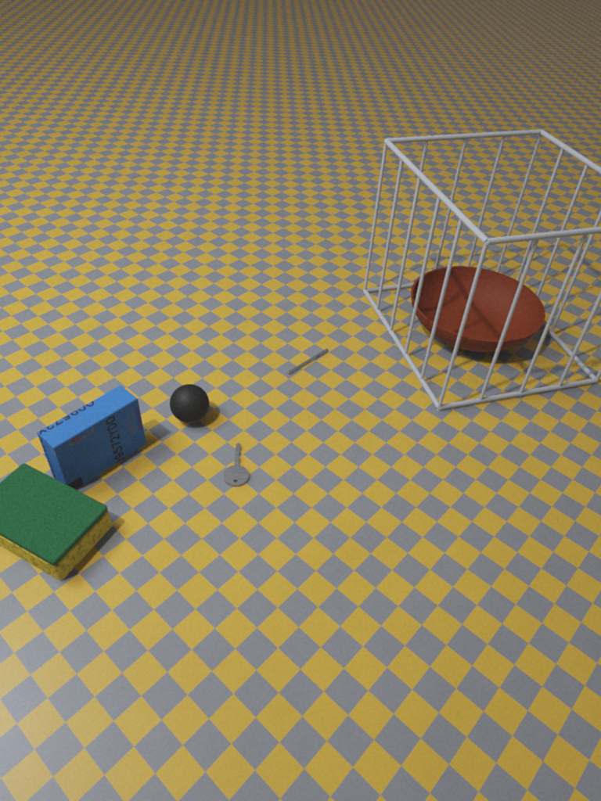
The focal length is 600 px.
Query: Depth to the sponge near (48, 521), please. Give it in meters. Round it.
Result: Roughly 0.52 meters from the viewpoint.
Query: Depth to the box near (93, 437), please. Give it in meters. Round it.
Result: Roughly 0.57 meters from the viewpoint.
Query: Depth to the ball near (189, 403), please. Give it in meters. Round it.
Result: Roughly 0.63 meters from the viewpoint.
Query: Depth to the spot at pixel (24, 149), please. Give it in meters. Round it.
Result: Roughly 1.18 meters from the viewpoint.
Query: Depth to the key near (236, 472), please. Give it in meters. Round it.
Result: Roughly 0.61 meters from the viewpoint.
